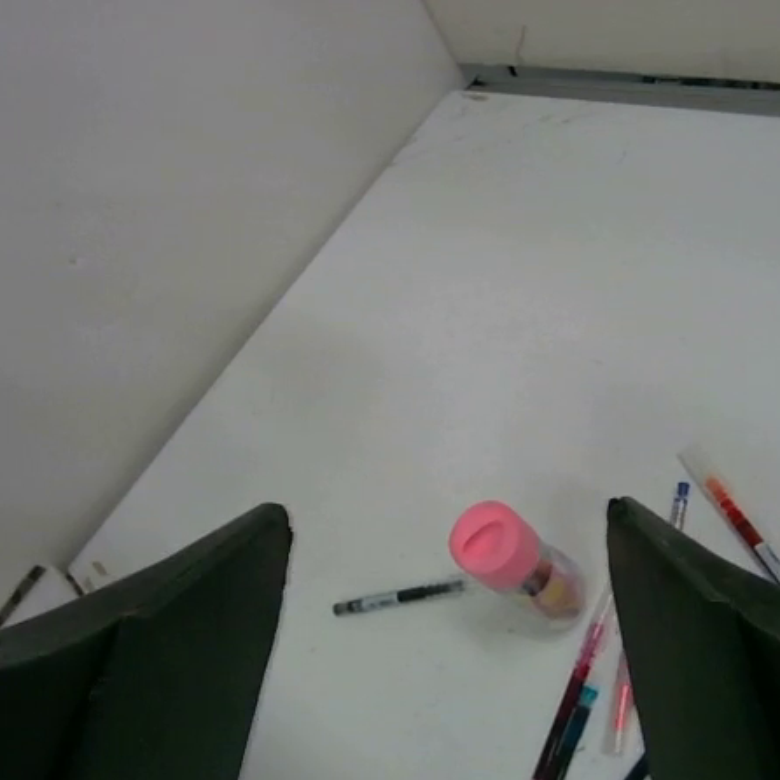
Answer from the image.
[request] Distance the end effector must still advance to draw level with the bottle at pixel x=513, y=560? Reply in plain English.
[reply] Something like 9.5 cm.
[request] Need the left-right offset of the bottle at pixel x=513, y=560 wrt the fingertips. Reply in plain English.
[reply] It's 2.7 cm to the right.
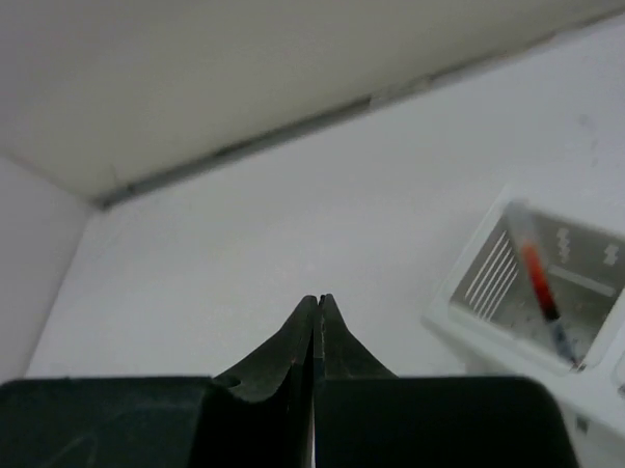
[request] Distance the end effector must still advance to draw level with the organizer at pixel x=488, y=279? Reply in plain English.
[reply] Something like 7.1 cm.
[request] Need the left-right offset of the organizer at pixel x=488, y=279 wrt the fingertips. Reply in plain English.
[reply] It's 10.4 cm to the right.
